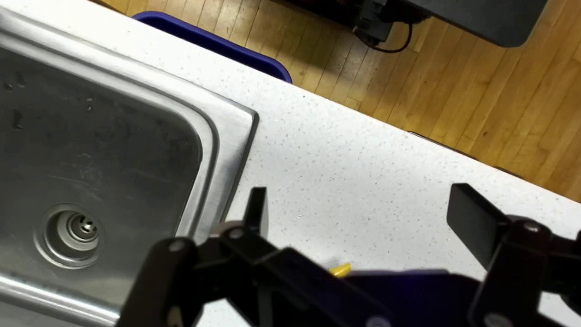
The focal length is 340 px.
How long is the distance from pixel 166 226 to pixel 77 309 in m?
0.21

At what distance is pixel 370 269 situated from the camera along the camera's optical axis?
1.447 ft

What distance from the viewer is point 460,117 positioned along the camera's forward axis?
121.2 cm

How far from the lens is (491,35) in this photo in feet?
1.51

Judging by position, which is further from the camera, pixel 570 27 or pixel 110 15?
pixel 570 27

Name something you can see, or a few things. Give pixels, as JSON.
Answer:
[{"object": "packet", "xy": [340, 270]}]

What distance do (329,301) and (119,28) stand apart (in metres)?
0.40

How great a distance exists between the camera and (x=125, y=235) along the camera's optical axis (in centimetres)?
55.1

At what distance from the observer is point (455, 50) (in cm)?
115.7

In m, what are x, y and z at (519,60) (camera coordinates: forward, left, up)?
(1.164, -0.794, 0.355)

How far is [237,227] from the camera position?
4.61 inches

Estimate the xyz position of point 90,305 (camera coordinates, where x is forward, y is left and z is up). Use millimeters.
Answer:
(567, 333, -237)

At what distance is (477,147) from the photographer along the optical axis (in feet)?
4.06

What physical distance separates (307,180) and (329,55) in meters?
0.86

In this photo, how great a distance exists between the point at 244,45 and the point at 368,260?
936 mm

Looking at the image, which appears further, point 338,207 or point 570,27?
point 570,27

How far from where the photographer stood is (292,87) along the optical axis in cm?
38.8

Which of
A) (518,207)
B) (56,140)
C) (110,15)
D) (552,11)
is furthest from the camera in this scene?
(552,11)
